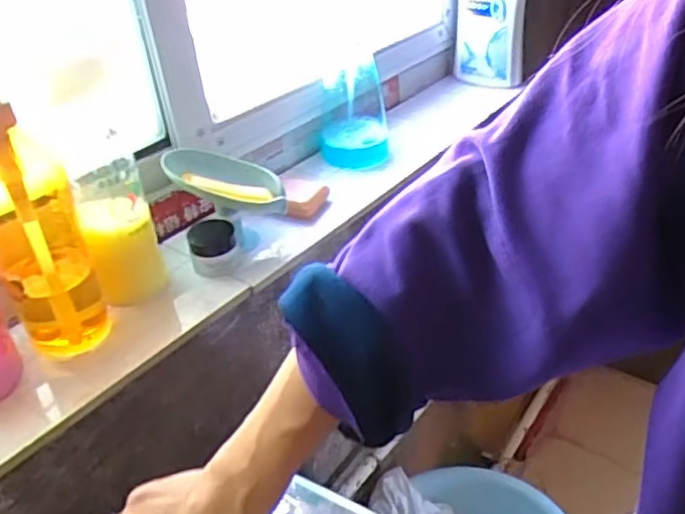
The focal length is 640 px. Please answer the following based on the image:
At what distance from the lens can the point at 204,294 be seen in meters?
0.574

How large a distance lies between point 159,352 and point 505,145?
0.334 metres

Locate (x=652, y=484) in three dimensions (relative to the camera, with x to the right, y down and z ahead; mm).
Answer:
(154, 113, 308)

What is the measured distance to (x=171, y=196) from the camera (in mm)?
635

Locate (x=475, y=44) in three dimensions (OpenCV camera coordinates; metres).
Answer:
(0.191, -0.305, 0.904)

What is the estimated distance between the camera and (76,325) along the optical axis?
53.6 cm

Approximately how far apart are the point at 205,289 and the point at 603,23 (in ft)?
1.344

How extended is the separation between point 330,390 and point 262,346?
0.926 ft

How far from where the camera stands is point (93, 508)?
1.753 ft

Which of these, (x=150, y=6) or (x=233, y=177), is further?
(x=233, y=177)

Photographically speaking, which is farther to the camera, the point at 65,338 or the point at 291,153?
the point at 291,153

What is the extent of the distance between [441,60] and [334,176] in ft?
1.095

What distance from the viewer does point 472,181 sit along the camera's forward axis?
0.315 m

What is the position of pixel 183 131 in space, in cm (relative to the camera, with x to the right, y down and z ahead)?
(-14.9, -11.9, 61.8)

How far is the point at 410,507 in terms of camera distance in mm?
888

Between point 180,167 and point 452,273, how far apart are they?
0.316 metres

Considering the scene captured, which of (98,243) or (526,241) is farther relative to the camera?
(98,243)

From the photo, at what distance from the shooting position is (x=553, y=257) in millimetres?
283

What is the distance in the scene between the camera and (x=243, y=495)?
0.374 m

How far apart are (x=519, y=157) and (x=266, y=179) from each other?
379 millimetres

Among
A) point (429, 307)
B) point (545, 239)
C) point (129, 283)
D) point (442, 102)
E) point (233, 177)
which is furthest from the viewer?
point (442, 102)

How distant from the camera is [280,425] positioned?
37.1cm

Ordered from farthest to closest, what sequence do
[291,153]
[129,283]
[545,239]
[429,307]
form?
[291,153] → [129,283] → [429,307] → [545,239]
